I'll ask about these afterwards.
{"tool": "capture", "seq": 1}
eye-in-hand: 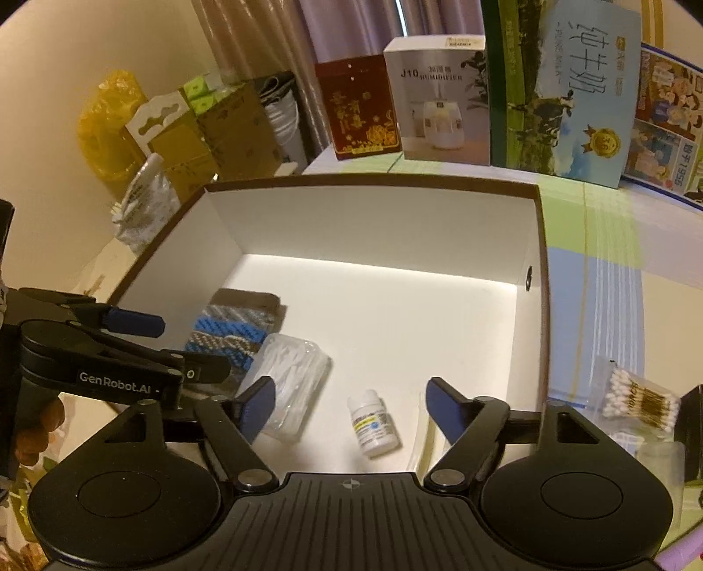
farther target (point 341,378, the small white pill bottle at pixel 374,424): point 341,378
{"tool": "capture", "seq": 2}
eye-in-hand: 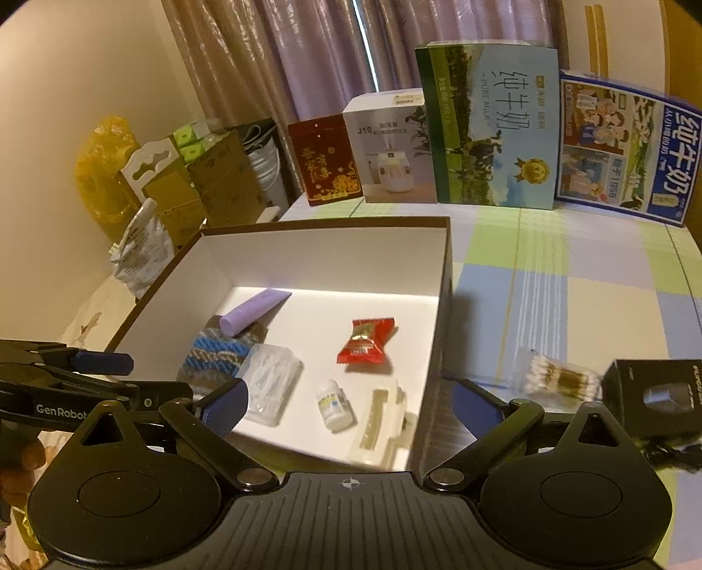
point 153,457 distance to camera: 6cm
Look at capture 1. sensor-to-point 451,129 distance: 39cm
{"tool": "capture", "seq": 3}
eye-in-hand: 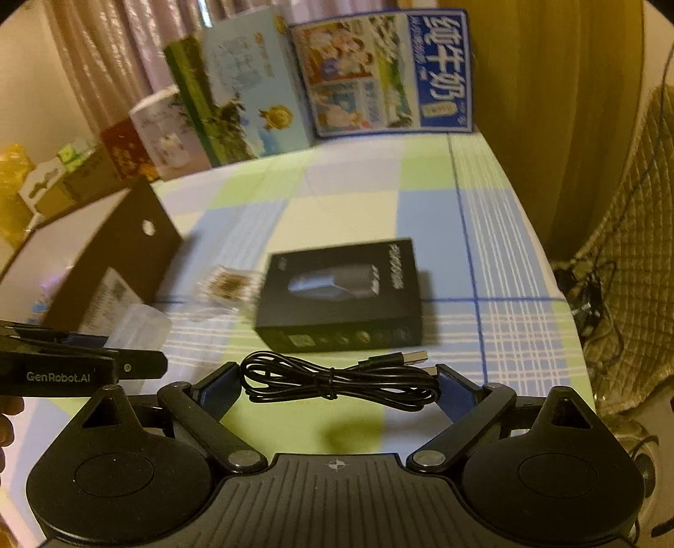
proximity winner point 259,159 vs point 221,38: point 221,38
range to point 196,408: 8cm
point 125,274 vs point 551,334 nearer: point 551,334
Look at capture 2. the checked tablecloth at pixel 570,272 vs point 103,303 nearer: the checked tablecloth at pixel 570,272
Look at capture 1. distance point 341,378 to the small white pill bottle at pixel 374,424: 6cm
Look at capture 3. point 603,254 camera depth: 51cm
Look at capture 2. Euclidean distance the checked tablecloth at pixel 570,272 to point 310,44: 140cm
